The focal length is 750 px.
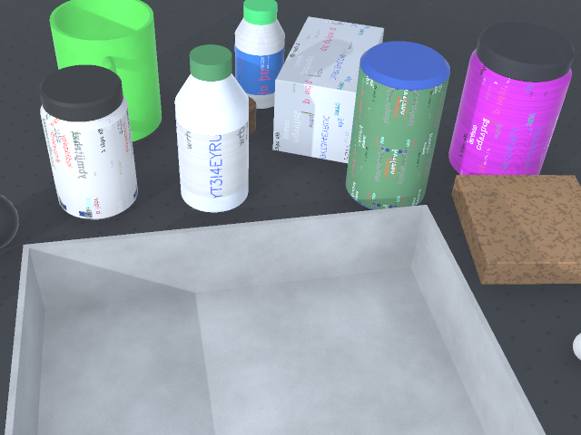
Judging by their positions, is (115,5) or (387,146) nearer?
(387,146)

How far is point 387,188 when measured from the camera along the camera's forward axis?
580 millimetres

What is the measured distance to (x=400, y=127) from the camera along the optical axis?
0.542 m

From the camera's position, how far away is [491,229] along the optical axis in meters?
0.557

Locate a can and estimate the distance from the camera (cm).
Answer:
(395, 123), 54.0 cm

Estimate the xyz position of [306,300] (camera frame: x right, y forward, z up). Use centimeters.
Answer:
(1.1, 52.1, -5.8)

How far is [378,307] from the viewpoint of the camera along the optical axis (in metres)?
0.519

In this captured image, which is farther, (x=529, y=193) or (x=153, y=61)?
(x=153, y=61)

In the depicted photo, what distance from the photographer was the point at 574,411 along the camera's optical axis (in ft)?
1.524

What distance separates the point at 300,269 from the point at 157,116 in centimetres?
23.0

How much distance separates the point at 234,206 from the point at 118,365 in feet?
0.569

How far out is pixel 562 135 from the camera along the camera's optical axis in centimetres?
69.6

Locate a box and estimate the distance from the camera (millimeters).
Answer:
(522,227), 561 millimeters

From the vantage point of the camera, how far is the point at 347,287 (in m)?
0.532

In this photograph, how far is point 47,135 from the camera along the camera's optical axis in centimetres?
53.4

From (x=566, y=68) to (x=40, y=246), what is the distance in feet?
1.304

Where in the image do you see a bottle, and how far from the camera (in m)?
(212, 132), 0.542 m

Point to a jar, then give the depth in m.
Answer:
(511, 100), 0.567 m

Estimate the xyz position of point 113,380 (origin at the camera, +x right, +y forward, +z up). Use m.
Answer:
(-0.110, 0.464, -0.101)

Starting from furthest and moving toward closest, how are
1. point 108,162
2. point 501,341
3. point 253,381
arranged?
point 108,162 → point 501,341 → point 253,381

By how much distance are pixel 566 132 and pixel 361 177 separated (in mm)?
238
